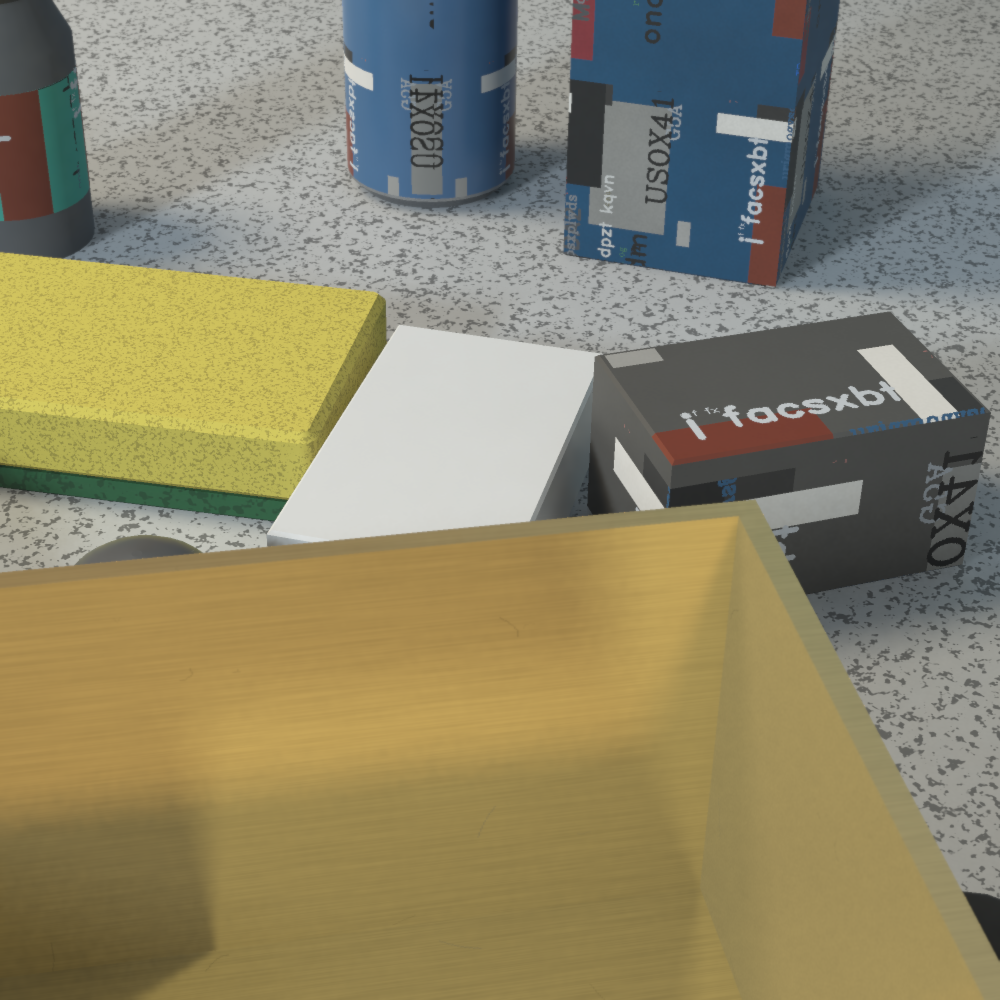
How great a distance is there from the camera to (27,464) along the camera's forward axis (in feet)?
1.495

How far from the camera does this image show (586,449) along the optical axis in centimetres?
46.5

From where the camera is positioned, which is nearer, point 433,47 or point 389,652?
point 389,652

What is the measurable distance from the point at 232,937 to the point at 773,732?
0.106 metres

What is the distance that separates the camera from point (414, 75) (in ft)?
1.852

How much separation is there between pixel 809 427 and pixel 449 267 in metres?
0.179

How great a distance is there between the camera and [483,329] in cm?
53.0

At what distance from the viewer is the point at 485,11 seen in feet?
1.835

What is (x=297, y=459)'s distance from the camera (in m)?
0.440

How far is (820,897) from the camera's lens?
0.282m

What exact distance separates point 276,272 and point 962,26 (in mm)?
318

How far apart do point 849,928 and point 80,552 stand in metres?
0.230

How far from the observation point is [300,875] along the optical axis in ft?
1.089

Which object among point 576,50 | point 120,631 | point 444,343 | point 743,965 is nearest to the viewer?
point 120,631

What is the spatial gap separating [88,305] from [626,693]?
0.727ft

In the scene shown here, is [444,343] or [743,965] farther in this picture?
[444,343]

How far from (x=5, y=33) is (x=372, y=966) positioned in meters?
0.301

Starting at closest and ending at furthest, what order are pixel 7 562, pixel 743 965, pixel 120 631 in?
pixel 120 631, pixel 743 965, pixel 7 562

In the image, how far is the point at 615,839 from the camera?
342 mm

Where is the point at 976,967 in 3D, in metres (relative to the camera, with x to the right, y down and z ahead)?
(0.057, 0.056, 0.228)

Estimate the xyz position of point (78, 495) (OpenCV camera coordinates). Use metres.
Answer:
(-0.101, -0.001, 0.458)

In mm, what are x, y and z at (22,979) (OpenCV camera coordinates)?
(-83, 83, 332)
